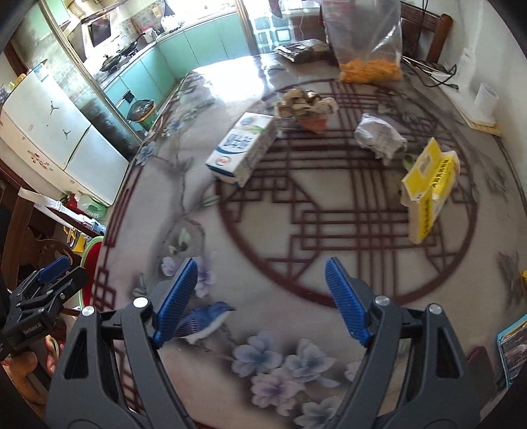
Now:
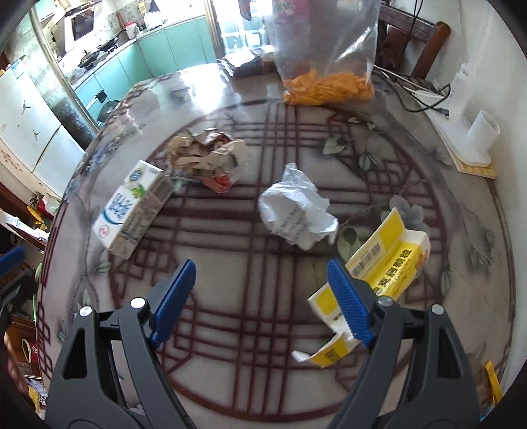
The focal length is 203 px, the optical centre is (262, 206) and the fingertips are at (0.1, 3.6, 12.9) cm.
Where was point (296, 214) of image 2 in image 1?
[384, 131]
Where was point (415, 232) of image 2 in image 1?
[448, 152]
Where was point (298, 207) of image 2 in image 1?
[385, 127]
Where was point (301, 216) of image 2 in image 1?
[387, 132]
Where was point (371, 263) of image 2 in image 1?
[427, 167]
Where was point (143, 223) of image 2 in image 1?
[258, 156]
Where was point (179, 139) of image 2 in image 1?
[294, 93]
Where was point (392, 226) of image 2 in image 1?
[433, 147]
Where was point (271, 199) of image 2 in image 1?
[366, 125]
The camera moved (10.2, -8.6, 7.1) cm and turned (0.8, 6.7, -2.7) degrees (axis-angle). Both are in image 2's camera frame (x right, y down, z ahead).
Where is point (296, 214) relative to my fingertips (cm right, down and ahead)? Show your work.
In image 1: (384, 131)
Lens distortion: too large to triangulate
Depth ≈ 14.9 cm
Right of the camera = (x - centre x) × depth / focal length = (296 - 262) × 14.9 / 203 = 2.5 cm
Down from the camera = (y - centre y) × depth / focal length = (214 - 206) × 14.9 / 203 = 0.6 cm
From the fingertips = (right, down, depth) - fingertips = (2.5, 0.6, 14.9) - (0.1, 3.6, 12.9) = (2.4, -3.0, 2.0) cm
Between the fingers? no
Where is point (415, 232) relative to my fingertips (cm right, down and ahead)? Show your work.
In image 1: (448, 152)
Lens distortion: too large to triangulate
Depth ≈ 14.7 cm
Right of the camera ≈ 14.1 cm
Down from the camera ≈ 2.3 cm
From the fingertips = (right, down, depth) - fingertips = (14.1, 2.3, 14.7) - (0.1, 3.6, 12.9) = (14.0, -1.3, 1.8) cm
Between the fingers? no
